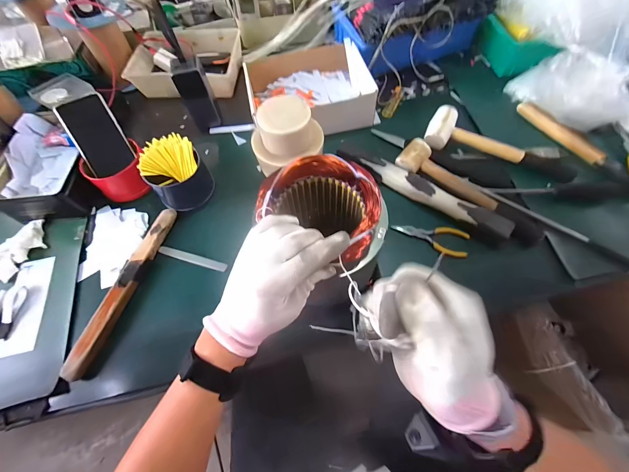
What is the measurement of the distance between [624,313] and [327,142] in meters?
0.975

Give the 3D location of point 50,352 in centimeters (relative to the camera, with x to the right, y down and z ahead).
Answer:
(-38.5, 16.9, 41.4)

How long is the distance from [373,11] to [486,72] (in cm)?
29.8

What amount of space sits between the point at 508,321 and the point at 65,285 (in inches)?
38.36

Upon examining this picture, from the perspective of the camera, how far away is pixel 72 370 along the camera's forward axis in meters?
0.392

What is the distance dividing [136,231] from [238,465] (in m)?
0.446

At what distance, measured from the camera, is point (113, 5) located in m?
0.617

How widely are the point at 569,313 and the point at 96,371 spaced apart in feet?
4.332

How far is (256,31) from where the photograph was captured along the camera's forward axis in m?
0.714

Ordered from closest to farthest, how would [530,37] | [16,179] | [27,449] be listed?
1. [16,179]
2. [530,37]
3. [27,449]

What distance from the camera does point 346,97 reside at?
1.999 ft

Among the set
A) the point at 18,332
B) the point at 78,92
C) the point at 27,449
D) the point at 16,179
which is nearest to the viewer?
the point at 18,332

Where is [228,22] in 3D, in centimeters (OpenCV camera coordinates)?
(-21.6, -53.8, 71.5)

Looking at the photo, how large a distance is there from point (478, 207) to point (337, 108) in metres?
0.326

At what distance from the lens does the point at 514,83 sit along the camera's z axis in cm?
62.3

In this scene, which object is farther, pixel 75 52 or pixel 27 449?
pixel 27 449

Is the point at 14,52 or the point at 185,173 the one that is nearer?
the point at 185,173

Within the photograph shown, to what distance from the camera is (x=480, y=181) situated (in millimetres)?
524

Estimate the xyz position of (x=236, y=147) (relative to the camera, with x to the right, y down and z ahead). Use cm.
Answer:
(-16.8, -19.1, 60.8)

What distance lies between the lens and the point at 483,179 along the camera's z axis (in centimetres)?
52.3

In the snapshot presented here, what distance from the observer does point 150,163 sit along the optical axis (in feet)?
1.584

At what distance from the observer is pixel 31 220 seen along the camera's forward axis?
52.3cm

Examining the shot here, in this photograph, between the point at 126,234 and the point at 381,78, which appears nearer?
the point at 126,234
